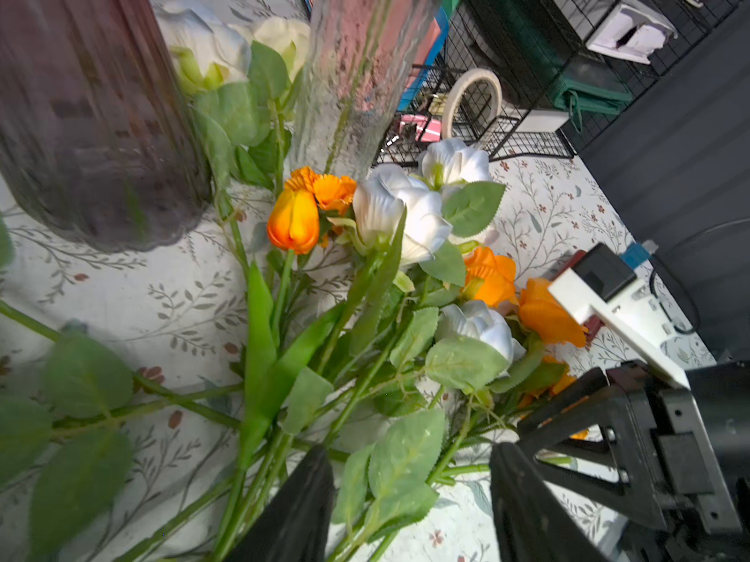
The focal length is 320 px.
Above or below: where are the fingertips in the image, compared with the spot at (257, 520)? above
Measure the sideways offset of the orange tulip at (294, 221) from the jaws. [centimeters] 8 cm left
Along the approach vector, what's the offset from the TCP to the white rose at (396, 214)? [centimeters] 14 cm
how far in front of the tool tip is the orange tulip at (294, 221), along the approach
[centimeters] 14 cm
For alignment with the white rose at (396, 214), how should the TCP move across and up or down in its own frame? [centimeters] 1 cm left, then 3 cm up
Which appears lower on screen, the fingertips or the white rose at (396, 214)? the fingertips
